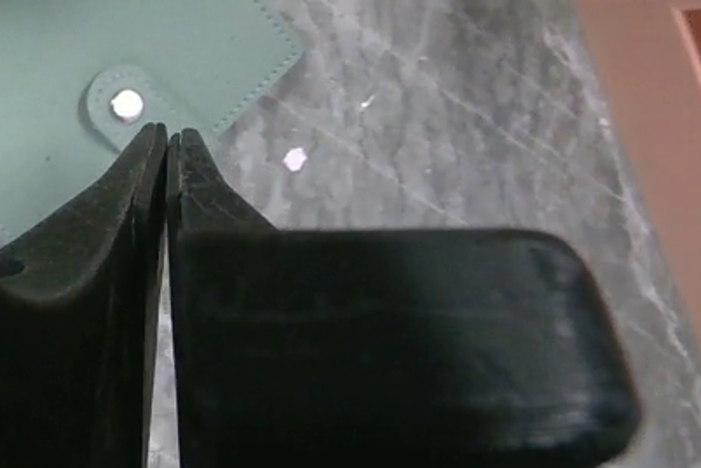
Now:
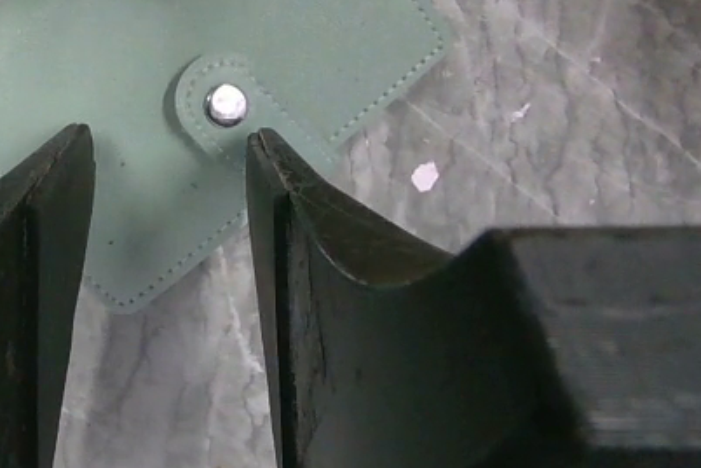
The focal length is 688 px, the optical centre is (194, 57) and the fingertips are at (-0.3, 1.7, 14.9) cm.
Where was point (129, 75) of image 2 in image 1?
[49, 88]
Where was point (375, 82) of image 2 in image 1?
[245, 84]
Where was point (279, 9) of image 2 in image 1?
[166, 30]
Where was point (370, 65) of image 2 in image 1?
[240, 71]
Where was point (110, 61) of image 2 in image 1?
[35, 78]
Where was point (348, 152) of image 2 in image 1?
[232, 142]
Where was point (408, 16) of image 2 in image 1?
[267, 31]
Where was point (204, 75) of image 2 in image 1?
[109, 84]
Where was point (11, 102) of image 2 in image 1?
out of view
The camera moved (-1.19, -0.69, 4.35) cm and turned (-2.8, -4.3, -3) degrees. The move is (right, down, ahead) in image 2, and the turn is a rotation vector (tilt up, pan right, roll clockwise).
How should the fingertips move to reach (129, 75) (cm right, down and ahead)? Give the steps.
Match in image 1: (49, 88)
Lens distortion: small
With the camera's turn undone = (49, 88) rotated by (2.8, 4.3, 3) degrees = (102, 48)
Shift in x = 102 - 129 = -27 px
Pixels from centre = 102 - 194 = -92 px
Depth = (focal length * move right - pixels from centre * move ahead) / shift = (688 * (-1.19) - (-92) * 4.35) / (-27) = (-818.72 - (-400.2)) / (-27) = -418.52 / (-27) = 15.5 cm
Right of the camera = (x - centre x) * depth / focal length = (129 - 194) * 15.5 / 688 = -1.5 cm
Down from the camera = (y - centre y) * depth / focal length = (75 - 57) * 15.5 / 688 = 0.4 cm
Offset = (right, down, depth) - fingertips = (-1.5, 0.4, 15.5) - (-0.3, 1.7, 14.9) = (-1.2, -1.3, 0.6) cm
Between the fingers? maybe
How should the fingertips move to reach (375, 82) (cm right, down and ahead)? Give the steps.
Match in image 1: (245, 84)
Lens distortion: small
With the camera's turn undone = (245, 84) rotated by (2.8, 4.3, 3) degrees = (297, 54)
Shift in x = 297 - 375 = -78 px
Pixels from centre = 297 - 194 = 103 px
Depth = (focal length * move right - pixels from centre * move ahead) / shift = (688 * (-1.19) - 103 * 4.35) / (-78) = (-818.72 - 448.05) / (-78) = -1266.77 / (-78) = 16.2 cm
Right of the camera = (x - centre x) * depth / focal length = (375 - 194) * 16.2 / 688 = 4.3 cm
Down from the camera = (y - centre y) * depth / focal length = (82 - 57) * 16.2 / 688 = 0.6 cm
Offset = (right, down, depth) - fingertips = (4.3, 0.6, 16.2) - (-0.3, 1.7, 14.9) = (4.6, -1.1, 1.3) cm
Between the fingers? no
